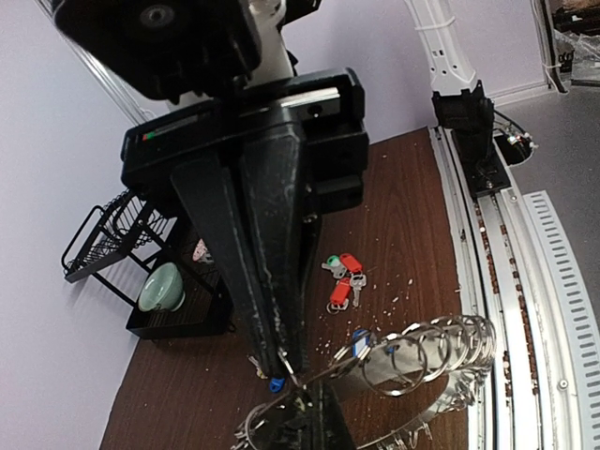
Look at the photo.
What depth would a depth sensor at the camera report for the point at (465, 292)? Approx. 36.2 centimetres.
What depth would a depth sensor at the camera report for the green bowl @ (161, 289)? Approx. 61.7 centimetres.
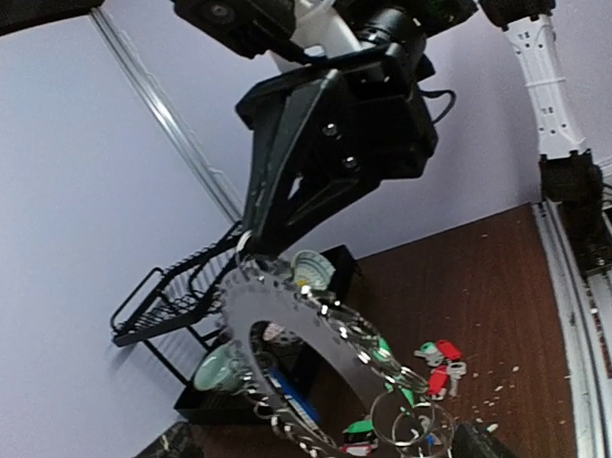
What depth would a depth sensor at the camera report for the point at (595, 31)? Approx. 46.2 centimetres.
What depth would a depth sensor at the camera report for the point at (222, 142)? Approx. 91.1 centimetres.
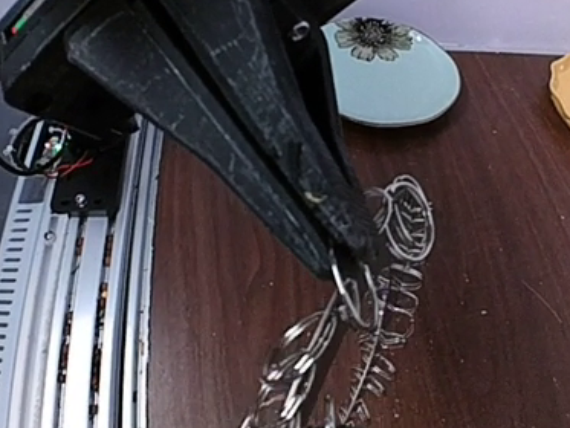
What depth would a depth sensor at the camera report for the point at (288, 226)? Approx. 10.1 centimetres.
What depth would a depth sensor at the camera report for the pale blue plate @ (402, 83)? Approx. 58.4 centimetres.
